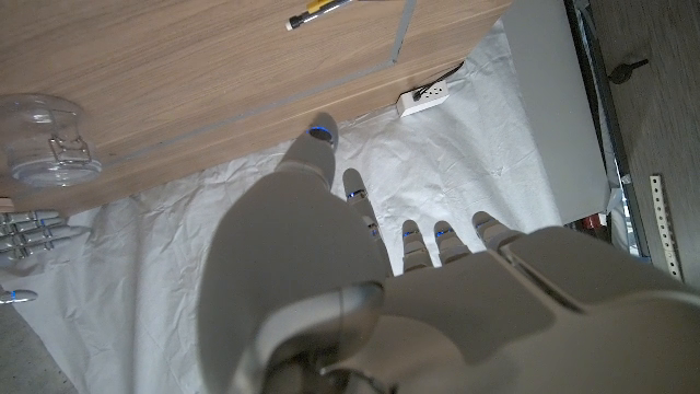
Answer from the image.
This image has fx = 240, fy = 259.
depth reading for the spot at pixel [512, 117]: 74.2 cm
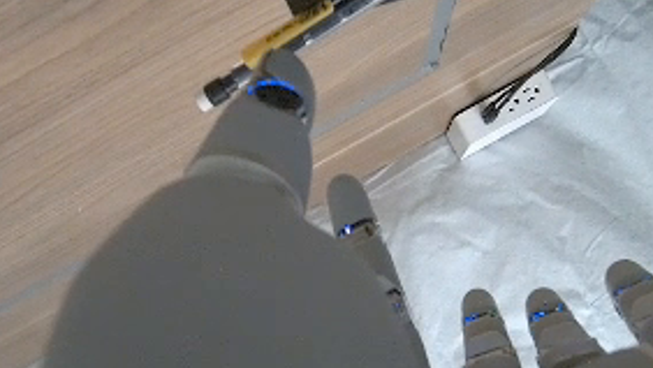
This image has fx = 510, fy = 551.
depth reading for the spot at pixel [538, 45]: 63.2 cm
